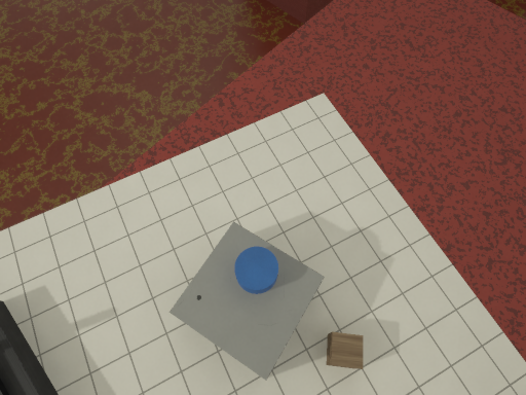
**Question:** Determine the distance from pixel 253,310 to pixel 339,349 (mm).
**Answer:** 83 mm

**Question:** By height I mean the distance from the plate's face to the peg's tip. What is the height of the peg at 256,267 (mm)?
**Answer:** 17 mm

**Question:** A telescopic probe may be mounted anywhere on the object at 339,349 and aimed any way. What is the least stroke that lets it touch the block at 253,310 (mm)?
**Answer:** 29 mm

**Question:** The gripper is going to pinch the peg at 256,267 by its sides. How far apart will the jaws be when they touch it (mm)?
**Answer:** 36 mm

